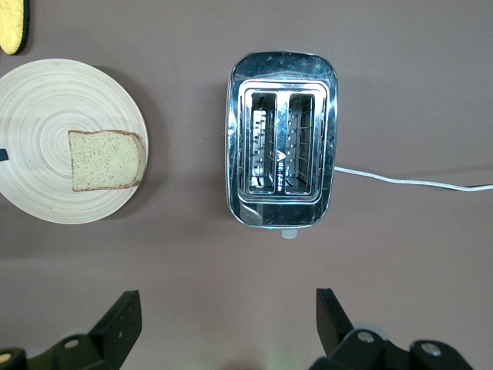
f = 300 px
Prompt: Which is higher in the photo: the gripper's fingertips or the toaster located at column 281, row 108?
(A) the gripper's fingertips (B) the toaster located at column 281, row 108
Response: B

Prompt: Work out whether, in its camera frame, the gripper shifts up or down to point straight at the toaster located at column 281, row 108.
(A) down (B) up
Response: B

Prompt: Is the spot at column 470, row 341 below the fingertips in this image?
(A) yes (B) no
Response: A

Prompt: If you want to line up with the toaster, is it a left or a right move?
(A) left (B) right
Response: B

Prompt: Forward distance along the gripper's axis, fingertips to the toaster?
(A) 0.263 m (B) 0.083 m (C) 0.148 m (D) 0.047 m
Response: A

